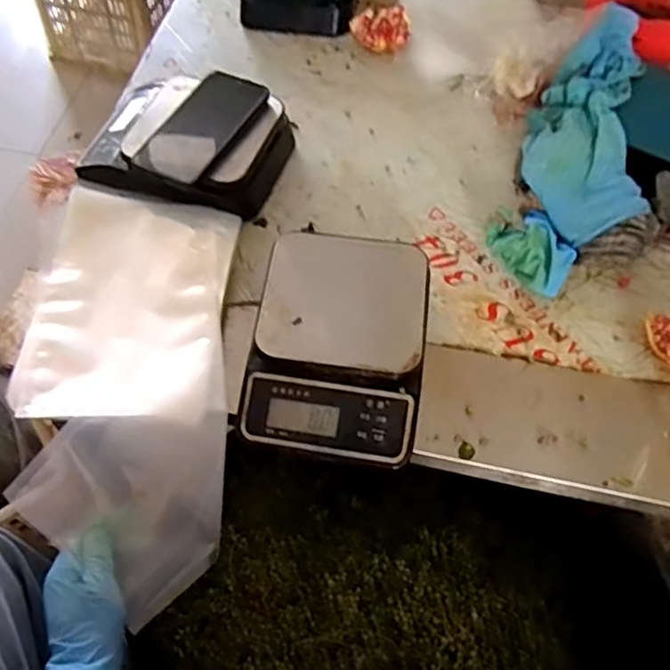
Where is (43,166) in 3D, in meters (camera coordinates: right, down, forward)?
(-0.507, -0.287, 1.044)

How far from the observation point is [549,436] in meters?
0.558

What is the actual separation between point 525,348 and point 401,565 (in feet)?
0.776

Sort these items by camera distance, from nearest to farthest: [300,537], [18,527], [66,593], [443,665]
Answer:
[66,593], [443,665], [300,537], [18,527]

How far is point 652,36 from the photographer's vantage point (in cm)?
83.1

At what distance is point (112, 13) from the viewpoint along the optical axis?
145.7cm

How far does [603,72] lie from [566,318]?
28.6 cm

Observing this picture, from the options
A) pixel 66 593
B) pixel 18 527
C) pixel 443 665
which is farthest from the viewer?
pixel 18 527

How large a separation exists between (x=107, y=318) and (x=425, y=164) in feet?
1.333

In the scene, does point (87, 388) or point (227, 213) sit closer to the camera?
point (87, 388)

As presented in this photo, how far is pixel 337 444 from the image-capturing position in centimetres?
52.3

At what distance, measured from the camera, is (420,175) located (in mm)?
736

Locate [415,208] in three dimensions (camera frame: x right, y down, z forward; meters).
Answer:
(0.085, -0.134, 0.706)

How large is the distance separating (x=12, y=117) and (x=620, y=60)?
1.414 meters

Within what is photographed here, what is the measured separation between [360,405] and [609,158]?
0.358 m

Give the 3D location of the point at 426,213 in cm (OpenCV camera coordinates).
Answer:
(9.6, -12.7, 70.0)

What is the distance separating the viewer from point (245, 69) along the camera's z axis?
32.83 inches

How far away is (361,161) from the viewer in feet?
2.425

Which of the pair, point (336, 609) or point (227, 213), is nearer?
point (336, 609)

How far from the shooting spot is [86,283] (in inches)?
23.64

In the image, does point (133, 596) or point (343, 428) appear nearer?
point (133, 596)

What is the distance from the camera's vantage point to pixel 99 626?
1.361ft

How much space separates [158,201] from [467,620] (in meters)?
0.520
